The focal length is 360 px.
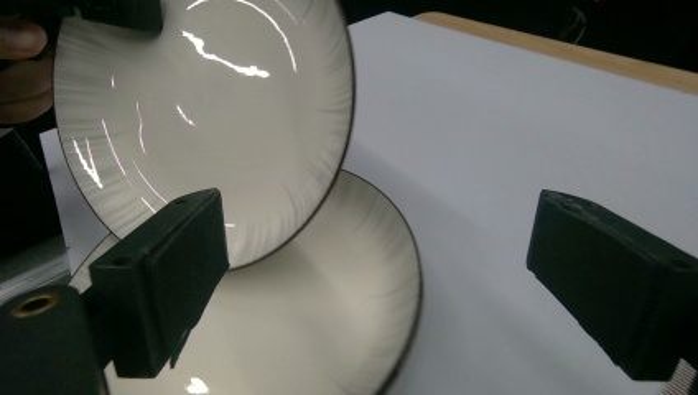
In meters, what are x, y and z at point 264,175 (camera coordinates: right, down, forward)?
(-0.046, -0.012, 0.196)

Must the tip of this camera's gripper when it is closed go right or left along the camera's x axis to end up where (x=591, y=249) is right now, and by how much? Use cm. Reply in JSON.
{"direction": "right", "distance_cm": 4.2}

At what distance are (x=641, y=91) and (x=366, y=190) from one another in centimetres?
30.7

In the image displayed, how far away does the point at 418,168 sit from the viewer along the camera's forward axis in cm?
28.3

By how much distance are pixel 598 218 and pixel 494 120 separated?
0.27m

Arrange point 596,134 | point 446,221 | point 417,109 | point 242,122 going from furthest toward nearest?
point 417,109 > point 596,134 > point 446,221 > point 242,122

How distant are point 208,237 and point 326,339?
120 mm

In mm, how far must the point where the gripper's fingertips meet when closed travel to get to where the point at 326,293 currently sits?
104

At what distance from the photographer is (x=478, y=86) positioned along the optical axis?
37.0cm

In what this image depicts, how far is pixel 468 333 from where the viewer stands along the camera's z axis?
0.18m

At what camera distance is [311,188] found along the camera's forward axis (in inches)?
6.85

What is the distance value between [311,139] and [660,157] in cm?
26.7

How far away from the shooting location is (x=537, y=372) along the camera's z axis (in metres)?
0.17

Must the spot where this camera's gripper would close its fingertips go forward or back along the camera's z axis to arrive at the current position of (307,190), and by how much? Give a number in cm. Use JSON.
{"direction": "forward", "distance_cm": 6.4}

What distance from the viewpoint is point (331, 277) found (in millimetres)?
209

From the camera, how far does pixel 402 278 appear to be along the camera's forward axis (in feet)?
0.58

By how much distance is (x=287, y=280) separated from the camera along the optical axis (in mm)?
212

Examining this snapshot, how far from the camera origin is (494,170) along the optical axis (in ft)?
0.90

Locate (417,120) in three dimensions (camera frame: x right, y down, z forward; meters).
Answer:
(0.064, -0.071, 0.333)

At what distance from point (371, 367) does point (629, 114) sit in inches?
12.33

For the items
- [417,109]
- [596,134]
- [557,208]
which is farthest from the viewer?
[417,109]

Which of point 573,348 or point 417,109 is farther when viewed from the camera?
point 417,109

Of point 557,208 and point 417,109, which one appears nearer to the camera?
point 557,208

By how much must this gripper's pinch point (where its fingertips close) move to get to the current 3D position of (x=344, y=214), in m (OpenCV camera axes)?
(-0.011, 0.005, 0.113)

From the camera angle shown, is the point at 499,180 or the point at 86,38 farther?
the point at 499,180

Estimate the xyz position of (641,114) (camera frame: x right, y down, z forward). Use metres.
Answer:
(0.254, -0.072, 0.308)

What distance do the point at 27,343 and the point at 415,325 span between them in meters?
0.14
